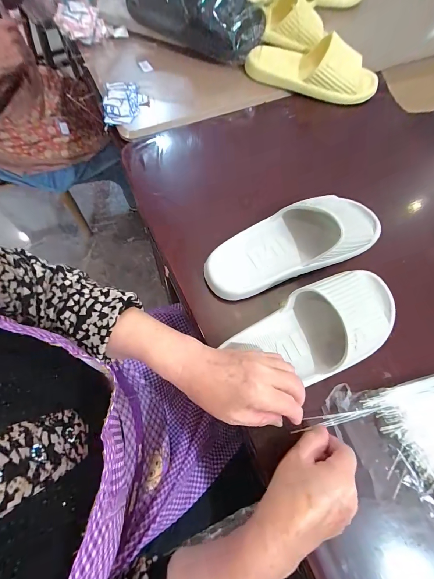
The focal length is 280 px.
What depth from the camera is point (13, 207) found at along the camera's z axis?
1.406 metres

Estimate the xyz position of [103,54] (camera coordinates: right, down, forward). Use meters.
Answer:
(-0.233, -0.482, 0.580)

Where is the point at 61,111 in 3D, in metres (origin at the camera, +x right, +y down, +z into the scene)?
(-0.456, -0.522, 0.830)

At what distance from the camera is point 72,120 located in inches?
33.55

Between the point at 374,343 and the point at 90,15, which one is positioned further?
the point at 90,15

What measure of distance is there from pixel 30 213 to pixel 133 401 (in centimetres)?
139.1

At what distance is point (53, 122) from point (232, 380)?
36.32 inches

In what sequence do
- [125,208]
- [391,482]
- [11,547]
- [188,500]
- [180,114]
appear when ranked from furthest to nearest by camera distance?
[125,208] → [180,114] → [188,500] → [391,482] → [11,547]

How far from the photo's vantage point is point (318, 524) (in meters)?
0.245

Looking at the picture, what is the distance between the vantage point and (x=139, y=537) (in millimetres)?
395

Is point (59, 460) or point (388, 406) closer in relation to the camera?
point (59, 460)

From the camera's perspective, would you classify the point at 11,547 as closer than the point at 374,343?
Yes

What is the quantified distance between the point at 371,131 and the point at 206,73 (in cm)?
37.3

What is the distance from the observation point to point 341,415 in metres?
0.336

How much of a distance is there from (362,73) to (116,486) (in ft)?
2.544

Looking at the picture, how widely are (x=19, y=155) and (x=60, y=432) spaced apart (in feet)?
2.911

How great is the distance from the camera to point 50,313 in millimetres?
307

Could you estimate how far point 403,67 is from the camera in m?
0.614

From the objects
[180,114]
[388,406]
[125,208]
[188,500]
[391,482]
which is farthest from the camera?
[125,208]

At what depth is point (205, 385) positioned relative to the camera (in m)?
0.278

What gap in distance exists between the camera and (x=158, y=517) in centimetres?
42.2

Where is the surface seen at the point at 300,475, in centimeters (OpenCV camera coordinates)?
(7.9, 17.5, 26.7)

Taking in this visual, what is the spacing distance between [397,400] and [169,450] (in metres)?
0.352
